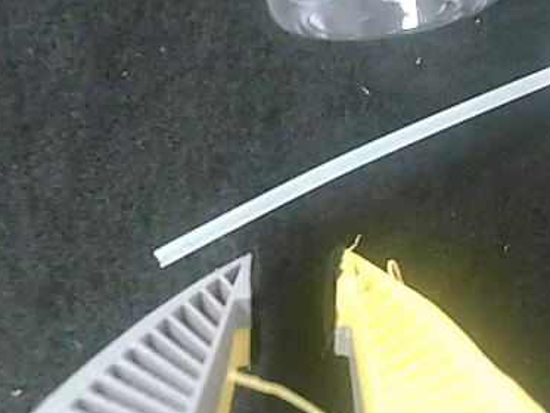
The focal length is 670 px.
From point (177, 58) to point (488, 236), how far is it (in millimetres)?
71

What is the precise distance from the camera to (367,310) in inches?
4.37

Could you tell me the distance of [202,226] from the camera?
0.442ft

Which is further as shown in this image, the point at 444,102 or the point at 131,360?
the point at 444,102

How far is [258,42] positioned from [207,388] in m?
0.069

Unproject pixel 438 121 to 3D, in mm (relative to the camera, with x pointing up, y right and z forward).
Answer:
(17, 32, 131)

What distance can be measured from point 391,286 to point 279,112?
43 mm

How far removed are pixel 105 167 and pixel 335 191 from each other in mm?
46

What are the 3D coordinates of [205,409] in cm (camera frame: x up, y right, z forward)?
(-2.8, -1.0, 9.7)

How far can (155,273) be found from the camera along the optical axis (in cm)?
13.6

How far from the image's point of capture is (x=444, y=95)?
0.131 m

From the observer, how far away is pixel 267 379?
13.4 cm

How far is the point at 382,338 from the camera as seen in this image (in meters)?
0.104

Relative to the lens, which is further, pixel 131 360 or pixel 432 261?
pixel 432 261

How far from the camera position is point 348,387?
133 millimetres

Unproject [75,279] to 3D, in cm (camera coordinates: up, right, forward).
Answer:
(-1.4, -3.9, 13.7)

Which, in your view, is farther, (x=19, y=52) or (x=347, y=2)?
(x=19, y=52)

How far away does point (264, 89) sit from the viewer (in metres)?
0.134

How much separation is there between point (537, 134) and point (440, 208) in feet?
0.080

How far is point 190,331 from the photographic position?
110 mm
